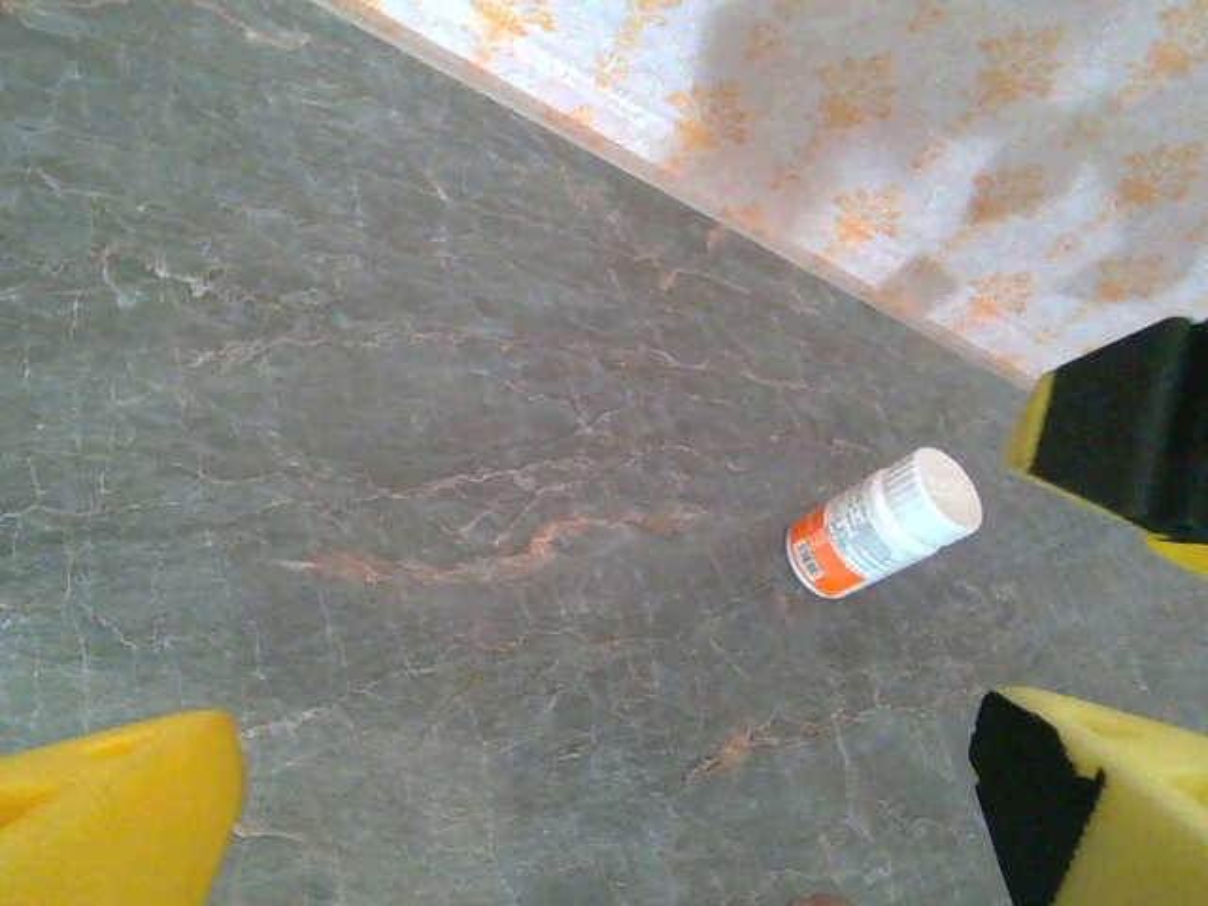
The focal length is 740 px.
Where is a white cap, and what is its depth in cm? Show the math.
Location: (933, 499)
Edge pixels: (908, 458), (956, 541)
Size in the image = √((956 − 908)² + (541 − 458)²) = 96 px
True size ≈ 4.0 cm
Distance = focal length × true size ÷ size in the image = 740 × 4.0 ÷ 96 = 30.8 cm
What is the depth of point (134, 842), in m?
0.072
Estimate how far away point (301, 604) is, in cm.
24.1
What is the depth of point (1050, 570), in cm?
48.8
